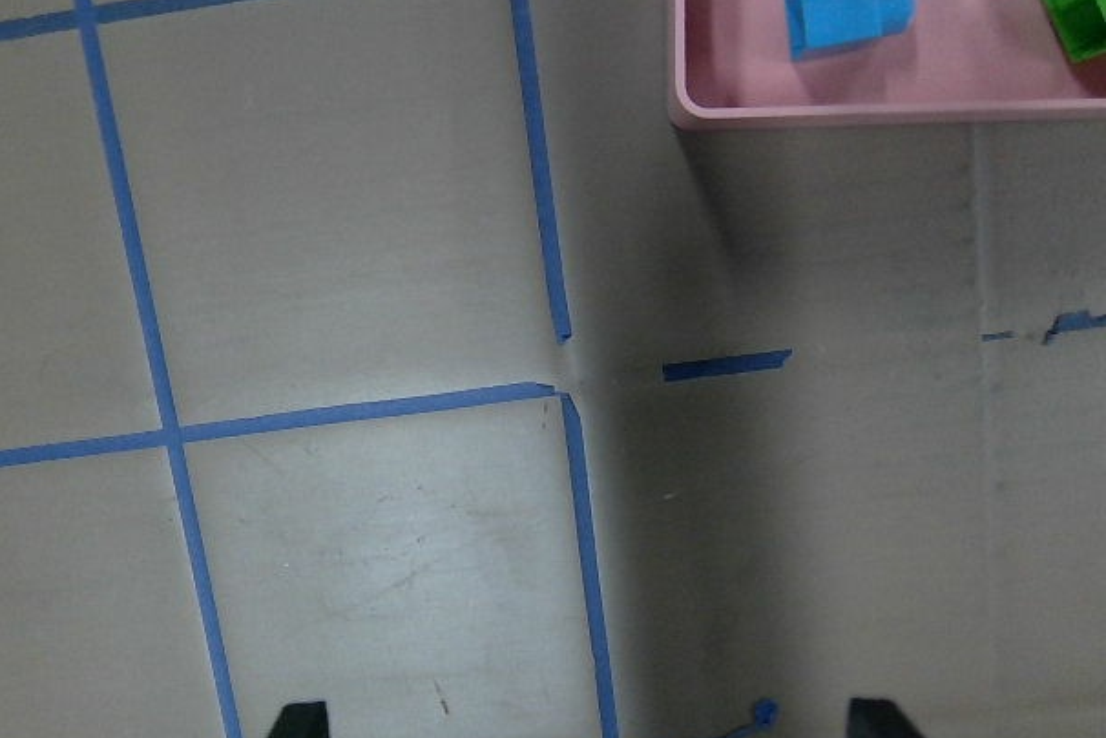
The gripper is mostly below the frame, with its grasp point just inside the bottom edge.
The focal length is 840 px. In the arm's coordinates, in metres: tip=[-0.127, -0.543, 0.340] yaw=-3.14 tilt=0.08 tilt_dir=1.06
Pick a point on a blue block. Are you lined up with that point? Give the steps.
Blue block: at (840, 8)
Where the gripper would land: (570, 399)
Offset right in the image ≈ 0.136 m
Offset up in the image ≈ 0.206 m
Image right, in the arm's axes = (cos(yaw), sin(yaw)) = (cos(-3.14), sin(-3.14)) = (-1.000, -0.002)
Image up, in the arm's axes = (-sin(yaw), cos(yaw)) = (0.002, -1.000)
Move = offset right * image right + offset up * image up = 0.136 * (-1.000, -0.002) + 0.206 * (0.002, -1.000) = (-0.136, -0.206) m
New position = tip + move = (-0.127, -0.543) + (-0.136, -0.206) = (-0.263, -0.749) m
Distance to move = sqrt((-0.136)^2 + (-0.206)^2) = 0.247 m
Lined up (within 0.02 m)? 0.247 >= 0.02, so no
